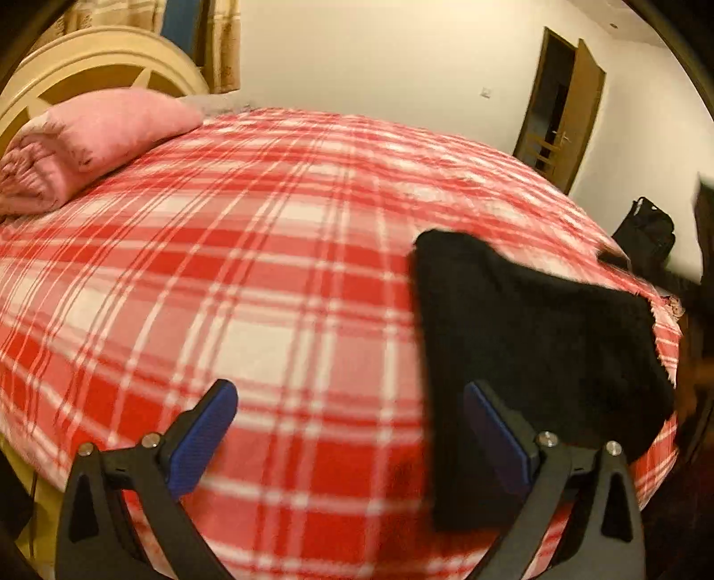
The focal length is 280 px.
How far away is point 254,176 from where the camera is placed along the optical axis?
351 mm

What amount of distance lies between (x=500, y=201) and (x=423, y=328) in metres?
0.419

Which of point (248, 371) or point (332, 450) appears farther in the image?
point (248, 371)

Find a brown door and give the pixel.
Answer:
[567,116]

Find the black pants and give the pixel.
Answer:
(531, 348)

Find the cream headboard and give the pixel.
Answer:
[98, 58]

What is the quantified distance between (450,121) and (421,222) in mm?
2186

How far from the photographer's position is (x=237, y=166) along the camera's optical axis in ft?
1.246

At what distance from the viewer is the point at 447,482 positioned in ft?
0.369

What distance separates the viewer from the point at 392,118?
1.753 metres

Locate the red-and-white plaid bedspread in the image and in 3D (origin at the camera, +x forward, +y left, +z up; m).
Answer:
(268,268), at (0.206, 0.063, 0.028)

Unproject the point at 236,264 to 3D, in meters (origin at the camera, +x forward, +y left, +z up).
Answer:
(0.204, 0.090, 0.032)

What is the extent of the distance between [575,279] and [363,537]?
1.299 feet

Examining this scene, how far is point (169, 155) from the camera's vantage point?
42.7 centimetres

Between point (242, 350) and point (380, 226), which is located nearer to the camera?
point (242, 350)

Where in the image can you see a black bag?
[647, 232]

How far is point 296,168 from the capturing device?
0.389 metres

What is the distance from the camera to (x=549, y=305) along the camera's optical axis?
0.647 feet

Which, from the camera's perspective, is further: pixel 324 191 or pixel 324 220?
pixel 324 191

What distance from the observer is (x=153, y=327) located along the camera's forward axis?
154mm

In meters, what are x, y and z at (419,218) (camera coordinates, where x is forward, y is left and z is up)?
(0.324, -0.088, 0.108)

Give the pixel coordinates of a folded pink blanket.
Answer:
(85, 143)

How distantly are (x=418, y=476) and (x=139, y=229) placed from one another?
0.330 meters
